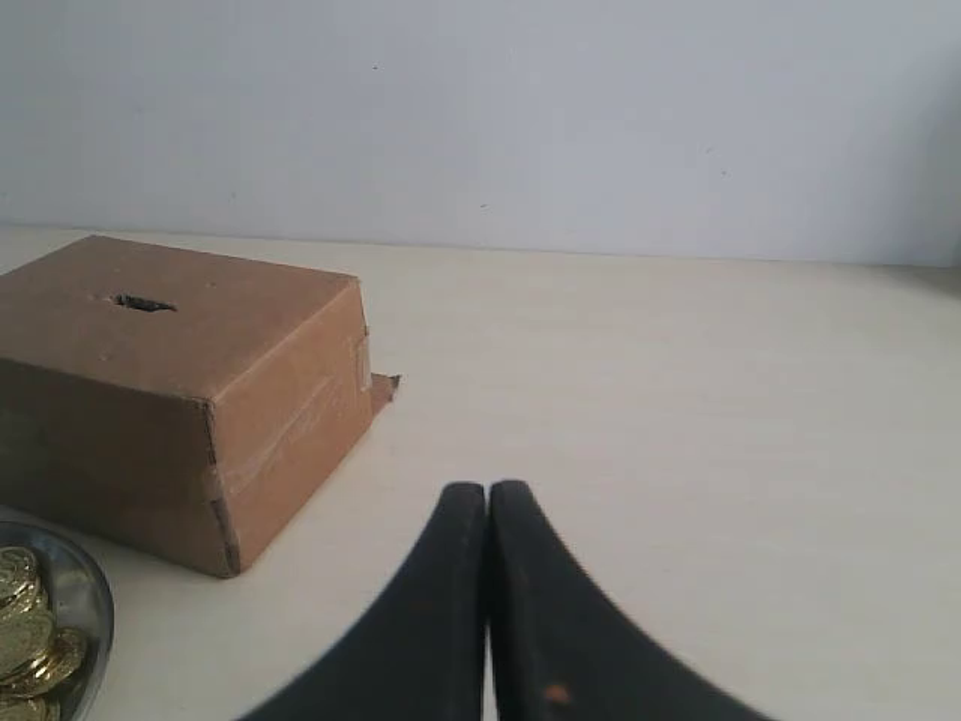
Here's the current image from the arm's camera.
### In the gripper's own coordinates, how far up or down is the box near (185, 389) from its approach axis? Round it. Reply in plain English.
It's 6 centimeters down.

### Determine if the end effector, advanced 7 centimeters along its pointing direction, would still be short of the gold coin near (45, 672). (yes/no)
yes

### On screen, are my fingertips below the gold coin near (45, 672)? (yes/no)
No.

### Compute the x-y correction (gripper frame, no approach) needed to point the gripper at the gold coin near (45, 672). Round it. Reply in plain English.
Adjust 18 centimeters left and 17 centimeters down.

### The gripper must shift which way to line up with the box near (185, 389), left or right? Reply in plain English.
Easy: left.

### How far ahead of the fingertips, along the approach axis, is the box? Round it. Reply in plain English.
Something like 20 centimeters.

